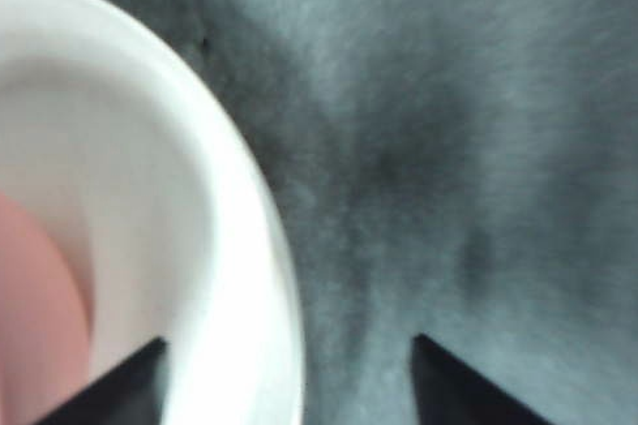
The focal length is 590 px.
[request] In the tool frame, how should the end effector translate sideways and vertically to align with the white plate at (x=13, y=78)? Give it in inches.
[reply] 3.6 in left and 1.7 in up
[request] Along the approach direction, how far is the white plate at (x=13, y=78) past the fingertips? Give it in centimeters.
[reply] 9.8 cm
